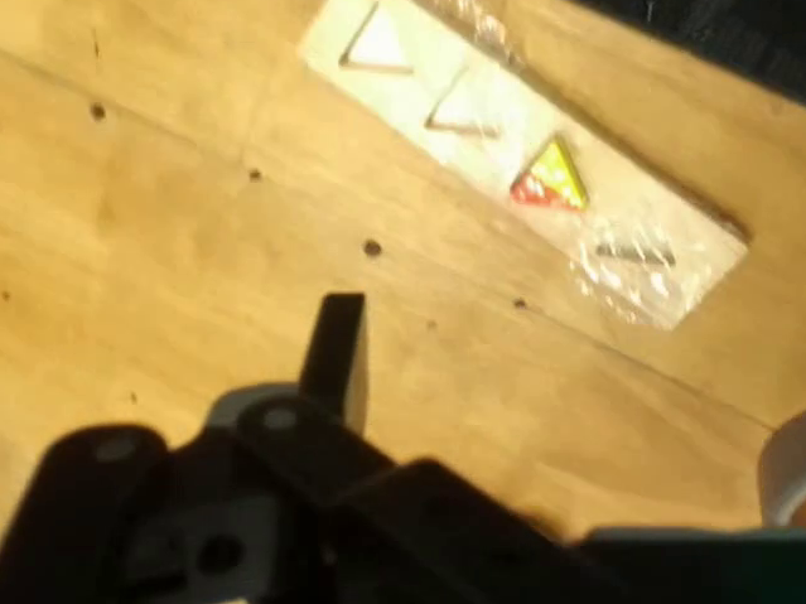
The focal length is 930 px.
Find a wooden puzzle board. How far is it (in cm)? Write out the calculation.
Pixel: (655, 251)
Opposite edges: (321, 11), (707, 291)
Size in pixels = sqrt((707 - 321)**2 + (291 - 11)**2) = 477 px
Physical size ~ 21.4 cm
Depth = focal length * physical size / size in pixels = 930 * 21.4 / 477 = 41.7 cm
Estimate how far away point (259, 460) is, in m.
0.108
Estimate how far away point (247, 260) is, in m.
0.480
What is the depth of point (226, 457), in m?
0.113
